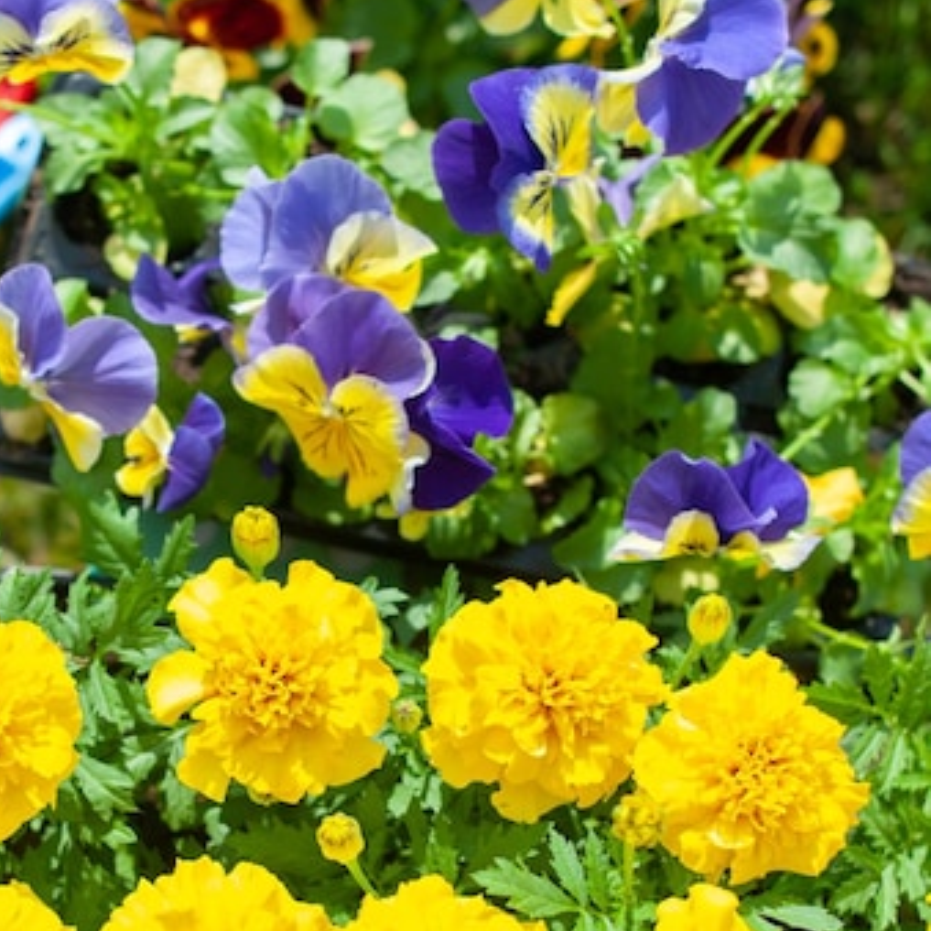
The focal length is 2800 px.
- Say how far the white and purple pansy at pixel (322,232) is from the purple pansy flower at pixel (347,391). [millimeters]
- I'd say 46mm.
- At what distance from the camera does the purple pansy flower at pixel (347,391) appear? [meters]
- 0.627m from the camera.
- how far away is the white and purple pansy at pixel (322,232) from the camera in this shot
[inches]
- Looks like 25.6in.
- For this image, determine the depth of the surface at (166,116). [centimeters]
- It's roughly 71.8cm from the lens.
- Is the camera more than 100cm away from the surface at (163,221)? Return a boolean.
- False
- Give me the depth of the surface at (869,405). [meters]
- Depth: 0.725m.
